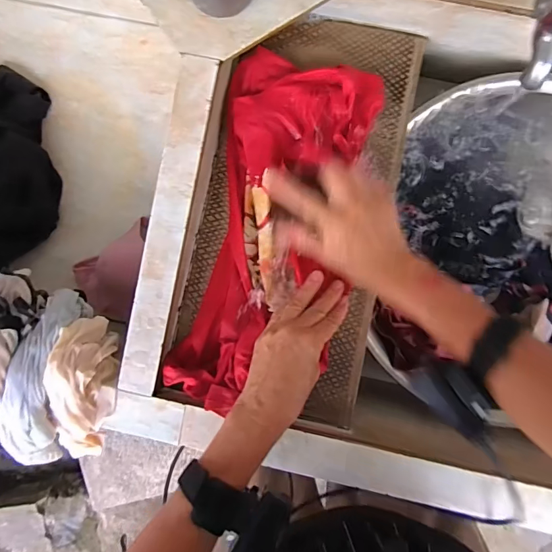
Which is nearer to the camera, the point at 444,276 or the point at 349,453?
the point at 444,276

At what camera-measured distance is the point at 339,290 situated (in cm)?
46.9

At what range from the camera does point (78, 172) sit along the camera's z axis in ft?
2.103

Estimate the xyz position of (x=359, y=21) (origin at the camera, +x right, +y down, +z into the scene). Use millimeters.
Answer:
(96, -290, 462)

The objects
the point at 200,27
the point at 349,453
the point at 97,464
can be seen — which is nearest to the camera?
the point at 200,27

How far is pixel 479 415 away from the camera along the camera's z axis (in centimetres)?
36.7

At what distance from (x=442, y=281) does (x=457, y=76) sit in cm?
35.0

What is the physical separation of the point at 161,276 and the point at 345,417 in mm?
250

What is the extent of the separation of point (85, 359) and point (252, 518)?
0.705ft

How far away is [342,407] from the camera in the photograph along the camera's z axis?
0.482 m

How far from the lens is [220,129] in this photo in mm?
475

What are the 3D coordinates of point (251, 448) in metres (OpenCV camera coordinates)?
(-0.021, 0.145, 0.376)

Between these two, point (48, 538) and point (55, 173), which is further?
point (48, 538)

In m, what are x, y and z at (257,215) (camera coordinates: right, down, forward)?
(-0.020, -0.070, 0.473)

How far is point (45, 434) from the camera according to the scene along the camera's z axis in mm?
430

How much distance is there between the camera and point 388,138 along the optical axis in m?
0.481

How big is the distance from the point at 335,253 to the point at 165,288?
6.99 inches

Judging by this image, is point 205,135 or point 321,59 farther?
point 321,59

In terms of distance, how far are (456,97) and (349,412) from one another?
380 millimetres

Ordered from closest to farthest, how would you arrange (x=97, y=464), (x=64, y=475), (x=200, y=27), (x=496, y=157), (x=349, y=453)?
(x=200, y=27)
(x=349, y=453)
(x=496, y=157)
(x=97, y=464)
(x=64, y=475)

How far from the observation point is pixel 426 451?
45.9 cm

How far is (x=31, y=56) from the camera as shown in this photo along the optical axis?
25.10 inches

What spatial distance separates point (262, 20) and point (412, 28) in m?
0.196
